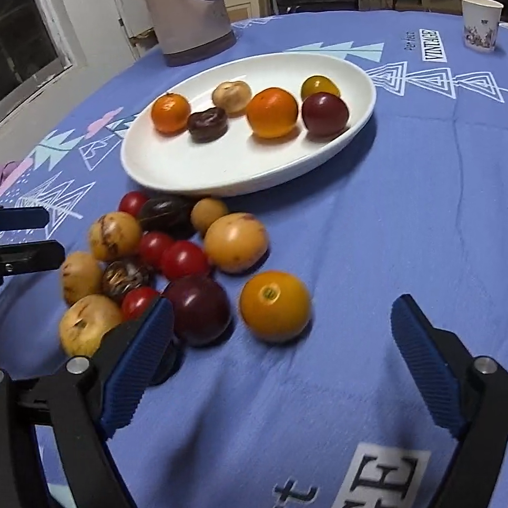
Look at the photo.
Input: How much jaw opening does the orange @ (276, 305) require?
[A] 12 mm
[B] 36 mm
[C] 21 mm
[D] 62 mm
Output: B
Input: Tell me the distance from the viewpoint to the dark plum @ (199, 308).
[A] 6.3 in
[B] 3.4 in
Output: A
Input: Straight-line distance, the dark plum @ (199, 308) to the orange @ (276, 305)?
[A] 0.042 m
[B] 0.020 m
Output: A
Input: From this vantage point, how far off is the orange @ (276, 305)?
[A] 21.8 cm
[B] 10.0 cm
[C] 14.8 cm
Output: C
